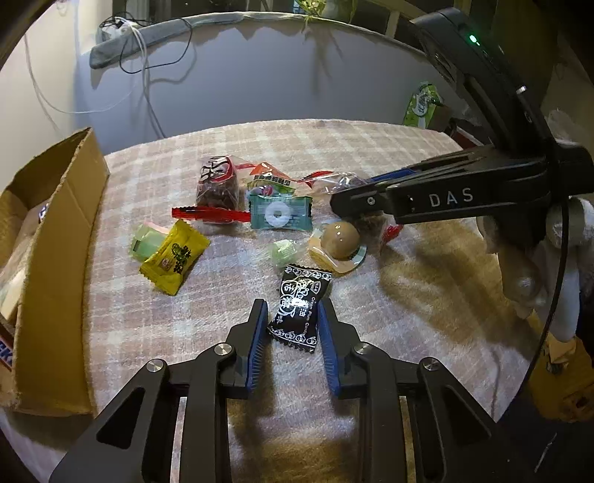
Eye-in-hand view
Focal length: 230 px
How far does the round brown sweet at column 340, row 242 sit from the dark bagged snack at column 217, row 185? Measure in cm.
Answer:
9.1cm
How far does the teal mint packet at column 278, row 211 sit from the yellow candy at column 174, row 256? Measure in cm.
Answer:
7.8cm
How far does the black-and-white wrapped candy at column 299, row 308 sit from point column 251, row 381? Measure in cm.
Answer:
6.1cm
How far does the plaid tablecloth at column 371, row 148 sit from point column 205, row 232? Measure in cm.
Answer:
22.6cm
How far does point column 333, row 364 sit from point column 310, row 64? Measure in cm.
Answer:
73.4cm
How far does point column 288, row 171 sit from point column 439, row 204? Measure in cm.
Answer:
15.2cm
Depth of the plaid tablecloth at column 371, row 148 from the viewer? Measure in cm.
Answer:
26.4cm
